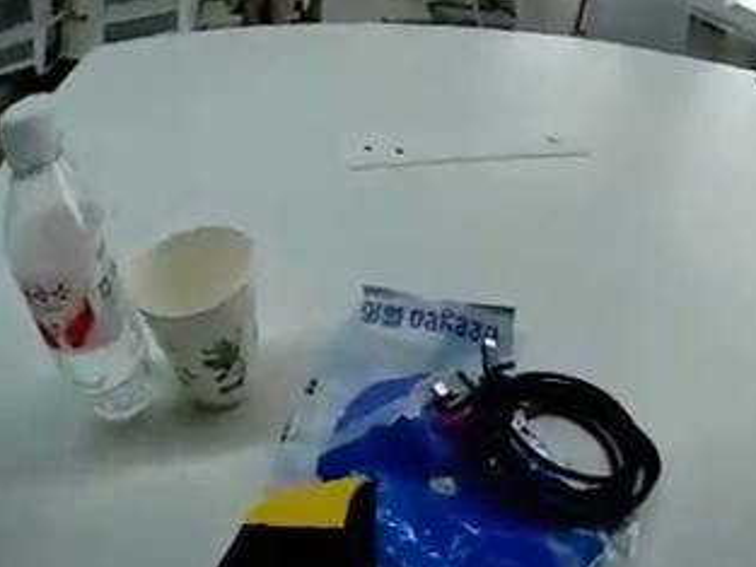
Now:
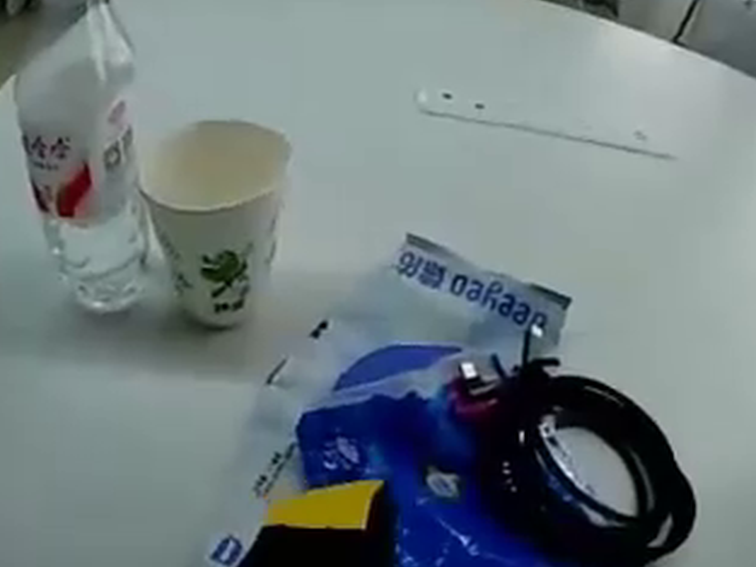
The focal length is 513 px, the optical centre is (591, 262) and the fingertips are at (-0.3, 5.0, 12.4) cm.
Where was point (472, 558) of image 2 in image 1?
[481, 539]
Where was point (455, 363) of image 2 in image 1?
[428, 385]
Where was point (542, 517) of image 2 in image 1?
[531, 494]
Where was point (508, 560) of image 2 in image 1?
[510, 535]
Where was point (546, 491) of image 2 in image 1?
[530, 472]
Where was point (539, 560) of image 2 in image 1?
[536, 529]
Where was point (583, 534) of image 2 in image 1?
[568, 500]
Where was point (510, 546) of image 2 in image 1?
[509, 523]
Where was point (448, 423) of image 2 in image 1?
[435, 435]
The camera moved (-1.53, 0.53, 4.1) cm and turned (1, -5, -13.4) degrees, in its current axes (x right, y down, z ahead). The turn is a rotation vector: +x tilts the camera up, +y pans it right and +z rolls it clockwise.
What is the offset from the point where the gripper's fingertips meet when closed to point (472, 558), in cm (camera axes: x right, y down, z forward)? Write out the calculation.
Same point in image 1: (481, 539)
Lens distortion: too large to triangulate
Estimated depth ≈ 16.3 cm
Right of the camera ≈ -4.4 cm
Down from the camera ≈ 11.0 cm
From the fingertips = (right, down, depth) − fingertips = (-4.4, 11.0, 16.3) − (-0.3, 5.0, 12.4) = (-4.1, 6.0, 3.9) cm
If I closed now, would that point be between the fingertips? no
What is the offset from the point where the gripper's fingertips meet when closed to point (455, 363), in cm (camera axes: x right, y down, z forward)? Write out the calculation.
Same point in image 1: (428, 385)
Lens distortion: small
Without the rotation = (428, 385) rotated by (-1, 5, 13.4) degrees = (451, 356)
Disparity in y = 356 − 363 = -7 px, too small to triangulate
Estimated depth ≈ 20.5 cm
Right of the camera ≈ -5.7 cm
Down from the camera ≈ 4.2 cm
From the fingertips = (right, down, depth) − fingertips = (-5.7, 4.2, 20.5) − (-0.3, 5.0, 12.4) = (-5.4, -0.8, 8.1) cm
If I closed now, would that point be between the fingertips? no
